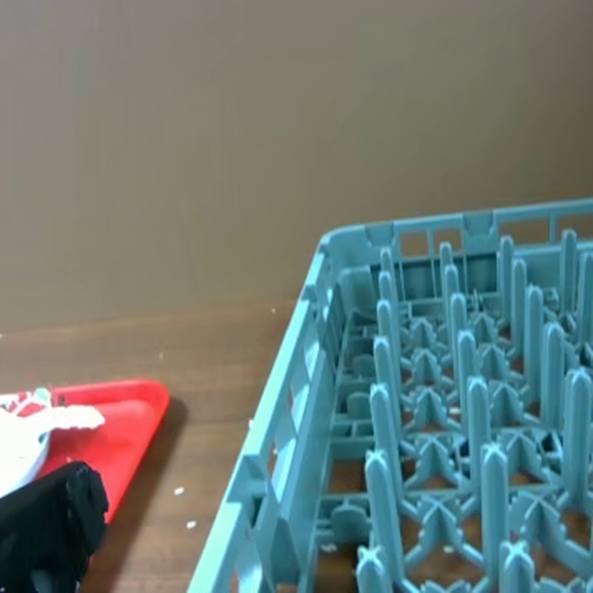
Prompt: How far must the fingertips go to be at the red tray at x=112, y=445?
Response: ~39.7 centimetres

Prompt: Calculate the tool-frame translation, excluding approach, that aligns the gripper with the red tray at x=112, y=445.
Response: left: 19.7 centimetres, then down: 21.9 centimetres

